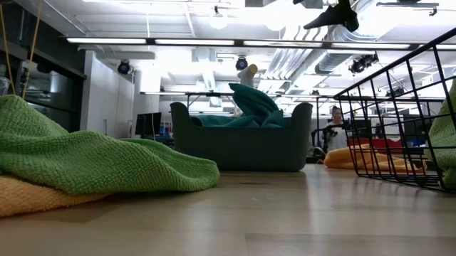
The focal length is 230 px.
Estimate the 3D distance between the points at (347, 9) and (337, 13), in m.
0.030
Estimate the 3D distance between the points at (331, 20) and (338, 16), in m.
0.013
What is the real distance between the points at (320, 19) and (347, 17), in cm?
6.1
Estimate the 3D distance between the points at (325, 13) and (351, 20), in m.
0.053
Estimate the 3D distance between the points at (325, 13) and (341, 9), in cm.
2.9
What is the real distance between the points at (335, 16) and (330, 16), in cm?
0.9
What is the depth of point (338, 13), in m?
0.466
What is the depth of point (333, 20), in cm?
46.9
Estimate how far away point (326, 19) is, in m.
0.472
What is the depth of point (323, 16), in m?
0.481
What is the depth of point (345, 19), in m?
0.488
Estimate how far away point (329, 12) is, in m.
0.481
